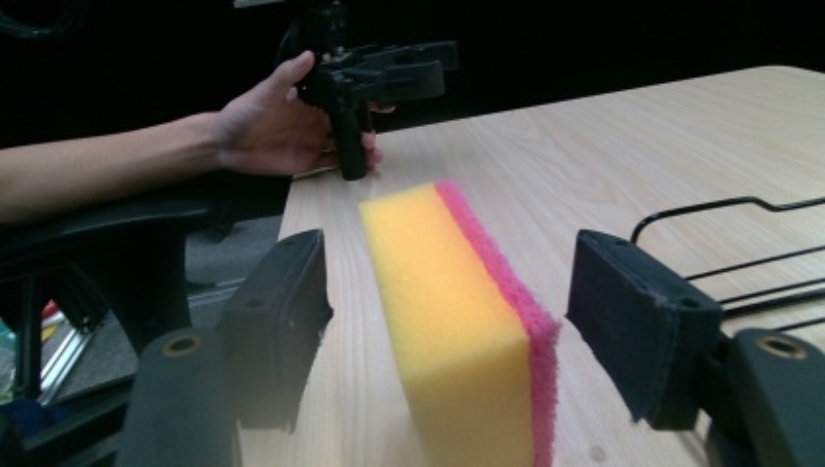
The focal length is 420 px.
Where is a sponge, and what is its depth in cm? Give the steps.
Pixel: (458, 314)
Opposite edges: (394, 347), (546, 311)
Size in pixels = √((546 − 394)² + (347 − 311)²) = 156 px
True size ≈ 3.1 cm
Depth = focal length × true size / size in pixels = 420 × 3.1 / 156 = 8.3 cm
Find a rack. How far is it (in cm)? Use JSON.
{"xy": [740, 255], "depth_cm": 24.4}
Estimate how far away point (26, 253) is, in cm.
36.4
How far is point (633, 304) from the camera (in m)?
0.078
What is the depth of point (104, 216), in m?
0.370
